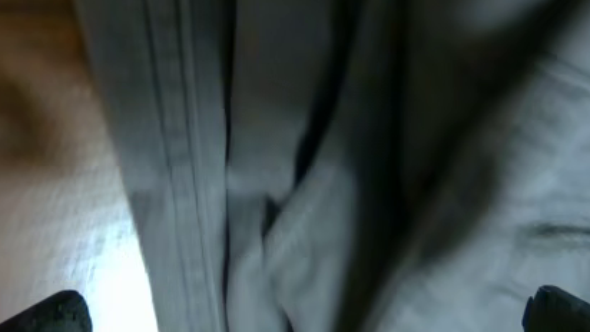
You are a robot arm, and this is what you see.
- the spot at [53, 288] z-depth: 0.137 meters
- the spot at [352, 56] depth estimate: 0.152 meters
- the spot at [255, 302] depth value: 0.163 meters
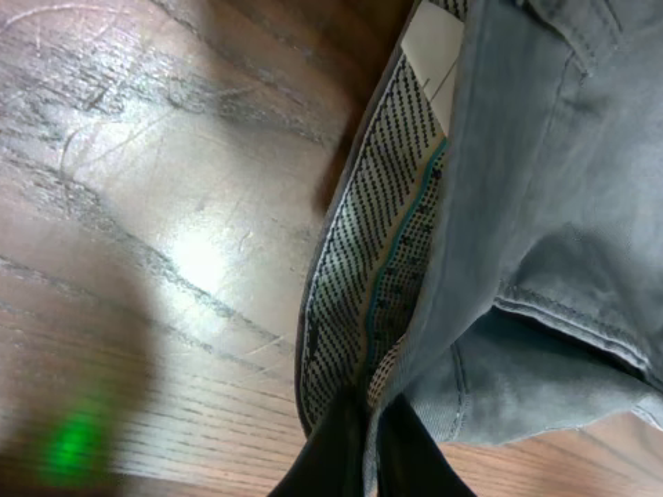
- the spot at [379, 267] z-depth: 0.120 meters
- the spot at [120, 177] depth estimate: 0.117 meters
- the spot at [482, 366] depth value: 0.153 meters
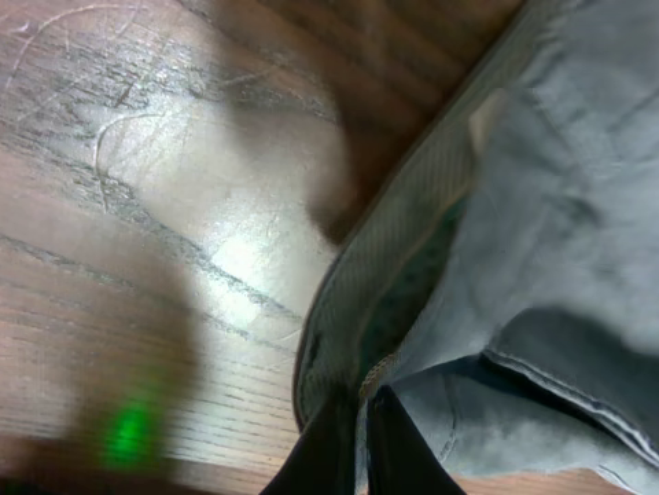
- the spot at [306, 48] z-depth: 0.107 meters
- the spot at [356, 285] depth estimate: 0.119 meters
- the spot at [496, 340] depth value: 0.156 meters
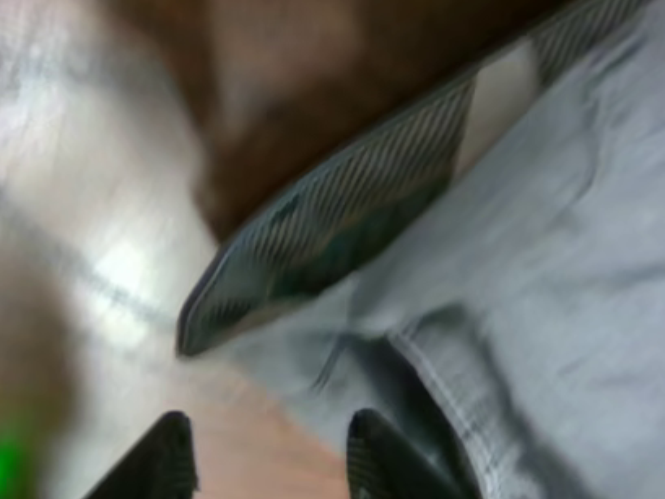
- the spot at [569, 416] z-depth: 0.205 meters
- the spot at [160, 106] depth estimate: 0.113 meters
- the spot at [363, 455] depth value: 0.081 meters
